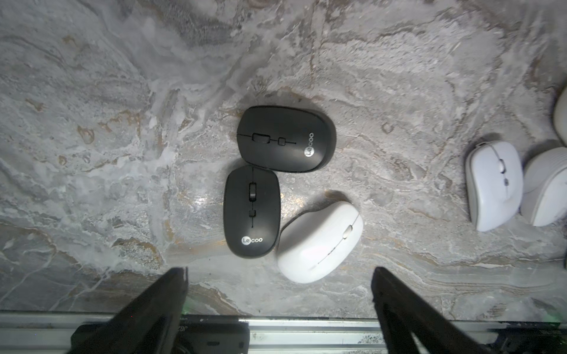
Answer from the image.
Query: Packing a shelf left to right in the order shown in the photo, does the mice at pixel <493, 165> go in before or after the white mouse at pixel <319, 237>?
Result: After
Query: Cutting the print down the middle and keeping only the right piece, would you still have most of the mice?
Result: Yes
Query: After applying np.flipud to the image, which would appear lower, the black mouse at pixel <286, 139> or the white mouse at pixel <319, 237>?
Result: The black mouse
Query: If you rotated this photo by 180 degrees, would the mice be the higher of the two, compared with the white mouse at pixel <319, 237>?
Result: No
